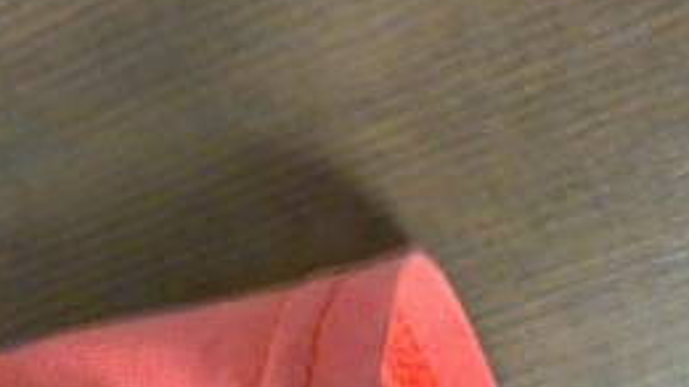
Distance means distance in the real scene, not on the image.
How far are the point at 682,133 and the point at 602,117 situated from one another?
0.47 inches

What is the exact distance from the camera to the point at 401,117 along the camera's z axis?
0.449 feet

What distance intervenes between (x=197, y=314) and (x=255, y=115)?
1.31 inches

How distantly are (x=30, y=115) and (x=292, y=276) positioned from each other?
0.173 ft

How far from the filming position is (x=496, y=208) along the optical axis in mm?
134

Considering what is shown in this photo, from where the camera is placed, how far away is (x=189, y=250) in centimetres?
13.9

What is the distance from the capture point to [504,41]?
13.5cm

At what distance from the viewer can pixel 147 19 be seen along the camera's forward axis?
144 mm

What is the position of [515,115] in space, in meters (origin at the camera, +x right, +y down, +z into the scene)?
(0.026, -0.012, 0.134)

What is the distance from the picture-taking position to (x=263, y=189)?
0.138 meters

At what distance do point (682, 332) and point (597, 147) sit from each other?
0.101ft

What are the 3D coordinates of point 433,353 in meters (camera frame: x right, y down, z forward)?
(0.014, 0.025, 0.130)

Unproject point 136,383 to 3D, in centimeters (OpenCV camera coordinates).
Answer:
(-3.3, 3.1, 13.6)

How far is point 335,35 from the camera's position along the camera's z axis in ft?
0.457

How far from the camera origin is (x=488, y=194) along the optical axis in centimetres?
13.4

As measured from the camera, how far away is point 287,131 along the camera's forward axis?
0.455ft

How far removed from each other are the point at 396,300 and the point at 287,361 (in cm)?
1.9
